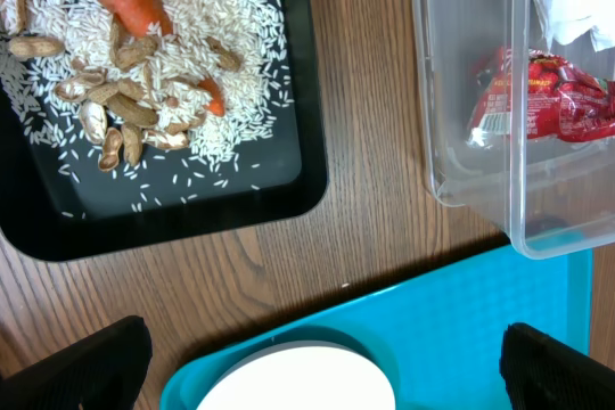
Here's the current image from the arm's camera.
the tray at pixel column 31, row 194 lateral displacement from the fingertips:
Left: 18 centimetres.
remaining stroke from the jaw tips to the tray at pixel column 31, row 194:
13 centimetres.
